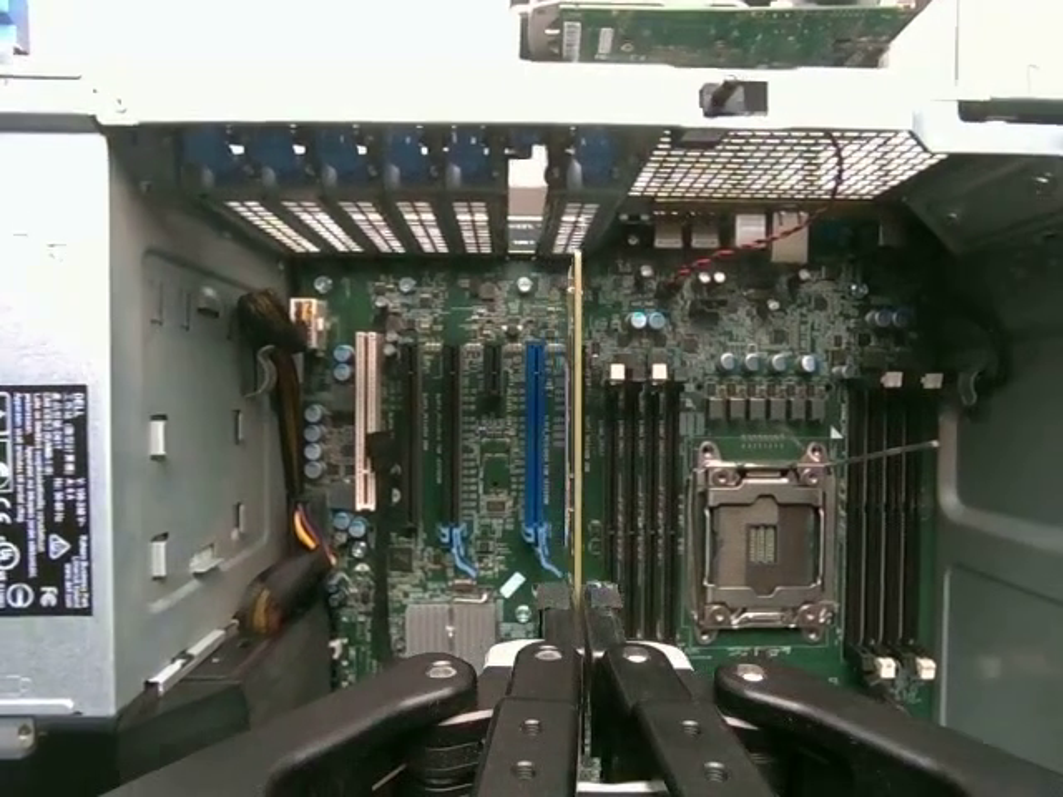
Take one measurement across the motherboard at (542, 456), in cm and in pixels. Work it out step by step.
Real size ≈ 31.7 cm
Opposite edges: (304, 451), (930, 465)
Size in pixels = √((930 − 304)² + (465 − 451)²) = 626 px
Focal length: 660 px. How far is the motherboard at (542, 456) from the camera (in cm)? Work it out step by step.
Depth = focal length × real size / size in pixels = 660 × 31.7 / 626 = 33.4 cm
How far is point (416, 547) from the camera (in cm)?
32.9
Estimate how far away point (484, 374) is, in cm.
32.1
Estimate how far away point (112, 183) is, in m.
0.181
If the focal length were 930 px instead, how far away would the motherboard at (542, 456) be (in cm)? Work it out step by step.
Depth = focal length × real size / size in pixels = 930 × 31.7 / 626 = 47.1 cm
